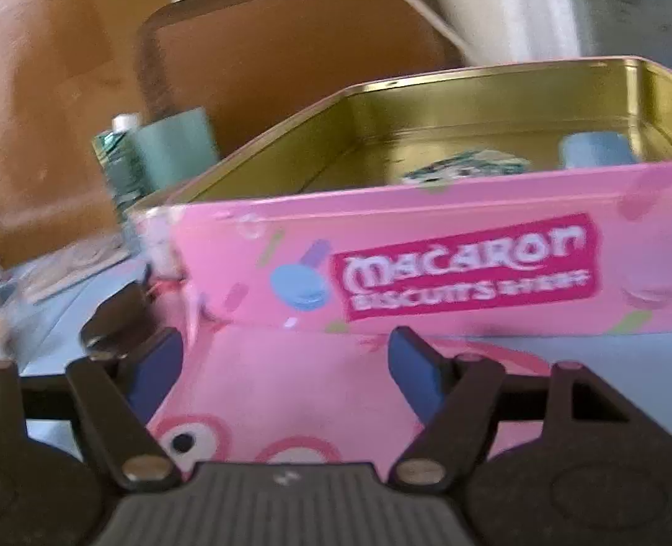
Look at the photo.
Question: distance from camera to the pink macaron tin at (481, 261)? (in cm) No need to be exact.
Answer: 17 cm

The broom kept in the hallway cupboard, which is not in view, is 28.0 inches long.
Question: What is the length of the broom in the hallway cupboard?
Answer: The broom is 28.0 inches long.

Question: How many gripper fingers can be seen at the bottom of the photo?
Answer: Two

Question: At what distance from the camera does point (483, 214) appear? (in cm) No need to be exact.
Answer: 16 cm

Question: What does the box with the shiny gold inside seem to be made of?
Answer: Metal, probably tin

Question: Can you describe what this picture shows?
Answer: A robot gripper faces an open pink box with a gold interior and a macaron biscuits label, with assorted items on the surface around it.

